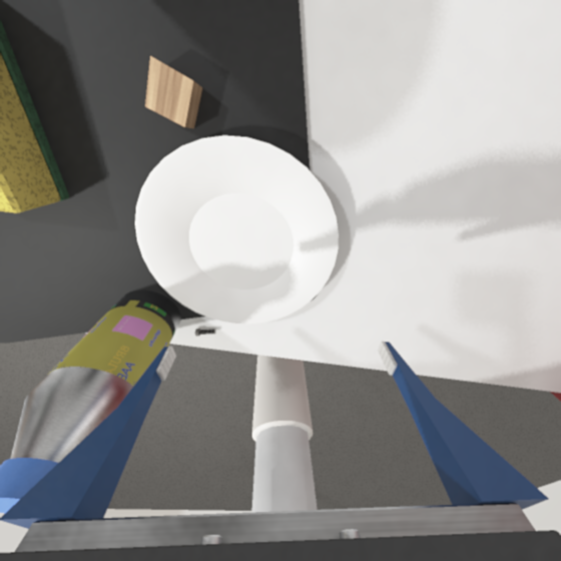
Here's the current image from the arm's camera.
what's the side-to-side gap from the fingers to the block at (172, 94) 5 cm to the left or so.
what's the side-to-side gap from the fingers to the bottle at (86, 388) 10 cm to the left or so.
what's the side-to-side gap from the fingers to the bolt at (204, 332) 7 cm to the left or so.
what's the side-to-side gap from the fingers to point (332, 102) 3 cm to the right or so.
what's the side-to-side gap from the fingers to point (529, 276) 23 cm to the right or so.
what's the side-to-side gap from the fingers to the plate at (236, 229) 3 cm to the left or so.
